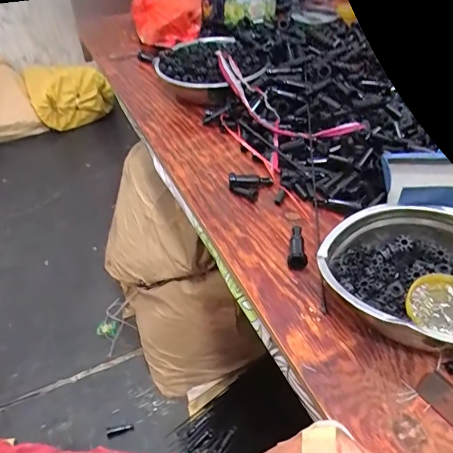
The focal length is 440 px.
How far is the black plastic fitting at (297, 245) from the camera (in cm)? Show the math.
Edge pixels: (297, 225), (297, 270)
Actual size: about 5.7 cm
Size in pixels = 270 - 225 = 45 px
Distance from the camera = focal length * actual size / size in pixels = 440 * 5.7 / 45 = 55.7 cm
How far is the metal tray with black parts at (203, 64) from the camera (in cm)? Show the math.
Edge pixels: (157, 74), (267, 64)
Actual size: about 23.1 cm
Size in pixels = sqrt((267 - 157)^2 + (74 - 64)^2) = 110 px
Distance from the camera = focal length * actual size / size in pixels = 440 * 23.1 / 110 = 92.4 cm
